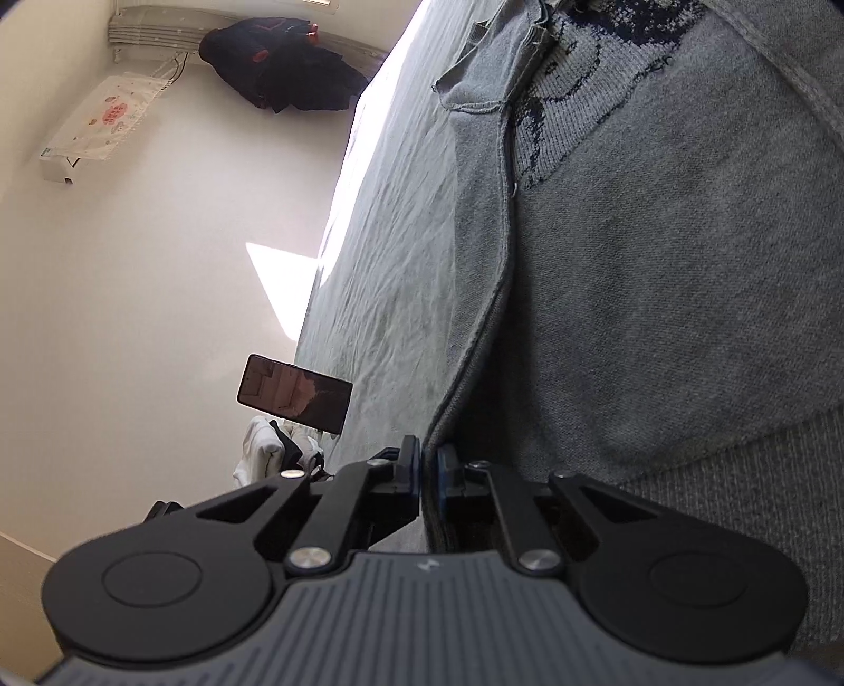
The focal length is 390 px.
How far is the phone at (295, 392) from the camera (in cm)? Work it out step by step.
True size ≈ 7.6 cm
Endpoints: (287, 419), (303, 368)
Size in pixels = √((303 - 287)² + (419 - 368)²) = 53 px
Distance = focal length · true size / size in pixels = 390 · 7.6 / 53 = 55.9 cm
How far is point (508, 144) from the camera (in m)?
0.24
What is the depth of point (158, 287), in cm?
151.3
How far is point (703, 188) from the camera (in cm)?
10.5
